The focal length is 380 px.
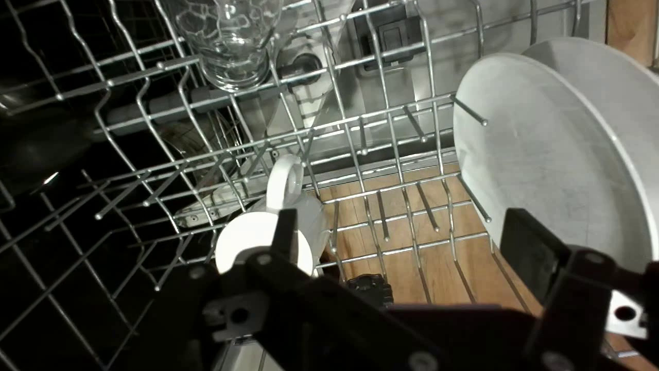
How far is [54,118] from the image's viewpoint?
329 mm

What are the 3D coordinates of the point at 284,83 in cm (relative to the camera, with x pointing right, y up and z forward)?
(-4.0, 8.7, 32.1)

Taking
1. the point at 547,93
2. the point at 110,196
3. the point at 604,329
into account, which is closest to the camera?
the point at 604,329

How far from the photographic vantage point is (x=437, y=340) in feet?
0.278

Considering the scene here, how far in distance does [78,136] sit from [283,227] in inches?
11.75

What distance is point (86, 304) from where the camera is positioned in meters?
0.369

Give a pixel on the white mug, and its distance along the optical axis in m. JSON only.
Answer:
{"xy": [244, 234], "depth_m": 0.298}

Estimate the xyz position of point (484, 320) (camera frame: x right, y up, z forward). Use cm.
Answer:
(3.7, -3.3, 9.2)

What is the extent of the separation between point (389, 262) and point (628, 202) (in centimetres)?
96.8

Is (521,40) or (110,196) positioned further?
(521,40)

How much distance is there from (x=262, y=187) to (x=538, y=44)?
28.4 centimetres

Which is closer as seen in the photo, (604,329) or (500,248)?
(604,329)

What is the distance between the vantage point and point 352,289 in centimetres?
42.4

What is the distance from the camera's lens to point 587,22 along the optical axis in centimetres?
64.8

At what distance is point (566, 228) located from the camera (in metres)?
0.259

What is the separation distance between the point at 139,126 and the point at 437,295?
3.429ft

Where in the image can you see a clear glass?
(234,51)

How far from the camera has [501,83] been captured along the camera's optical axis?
0.847 ft

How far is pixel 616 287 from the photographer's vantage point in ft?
0.349
